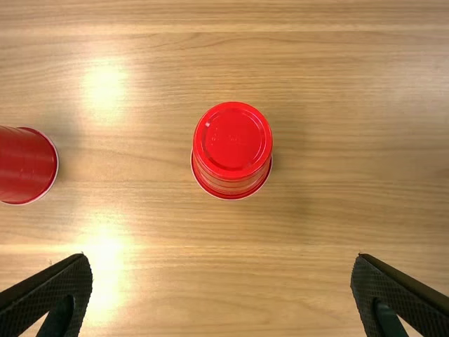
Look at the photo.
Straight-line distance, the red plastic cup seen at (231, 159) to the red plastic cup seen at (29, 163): 23 centimetres.
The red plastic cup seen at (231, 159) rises 11 centimetres from the work surface.
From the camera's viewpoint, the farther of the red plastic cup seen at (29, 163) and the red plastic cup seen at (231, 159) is the red plastic cup seen at (29, 163).
